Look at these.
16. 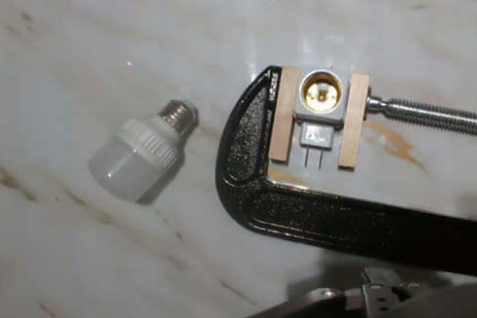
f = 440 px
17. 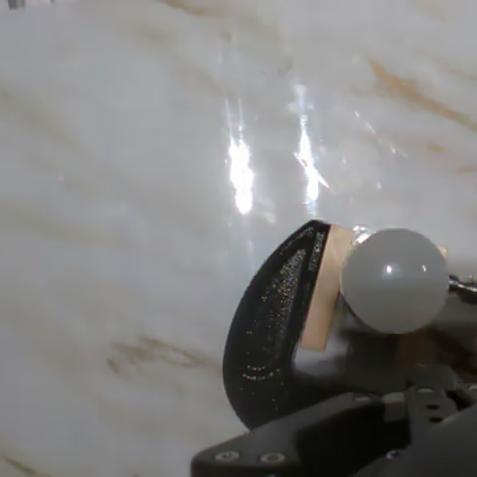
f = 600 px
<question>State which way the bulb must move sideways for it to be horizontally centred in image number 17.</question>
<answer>Left.</answer>
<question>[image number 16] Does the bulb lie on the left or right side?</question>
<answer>Left.</answer>
